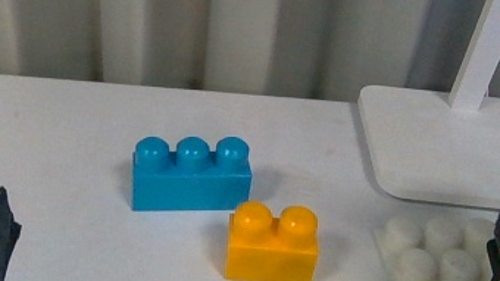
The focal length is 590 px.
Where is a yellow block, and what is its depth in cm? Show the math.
Position in the image: (271, 250)
Opposite edges: (228, 239), (318, 247)
Size in the image = √((318 - 228)² + (247 - 239)²) = 90 px
Physical size ≈ 6.5 cm
Depth = focal length · physical size / size in the image = 590 · 6.5 / 90 = 42.6 cm
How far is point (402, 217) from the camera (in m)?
0.48
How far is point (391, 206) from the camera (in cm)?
52.1
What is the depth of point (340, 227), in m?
0.49
